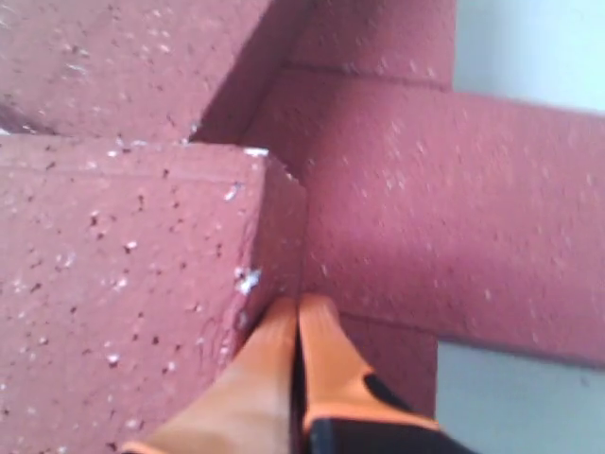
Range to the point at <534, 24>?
Around 30.1cm.
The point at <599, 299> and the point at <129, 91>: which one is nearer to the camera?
The point at <129, 91>.
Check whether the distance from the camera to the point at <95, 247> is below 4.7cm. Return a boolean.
False
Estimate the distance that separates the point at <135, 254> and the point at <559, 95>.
Around 27.8cm.
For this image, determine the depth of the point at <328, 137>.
Around 22.8cm.
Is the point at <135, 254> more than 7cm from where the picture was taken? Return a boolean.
True
